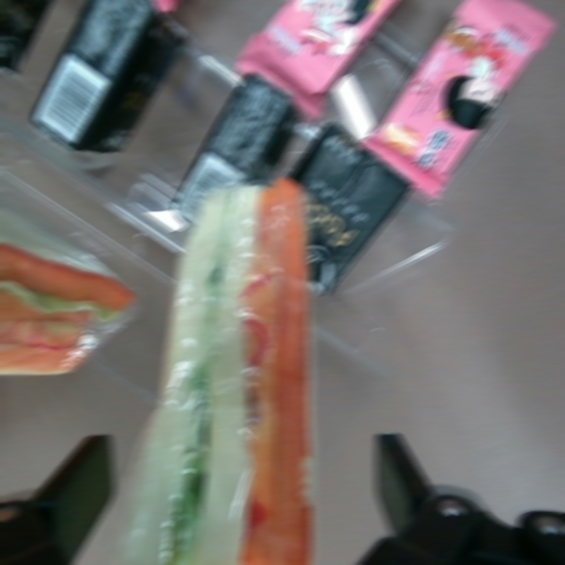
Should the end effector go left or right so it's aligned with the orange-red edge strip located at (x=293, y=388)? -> right
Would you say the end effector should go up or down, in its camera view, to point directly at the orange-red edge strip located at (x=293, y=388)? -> up
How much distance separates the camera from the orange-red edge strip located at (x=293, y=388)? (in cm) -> roughly 14.6 centimetres
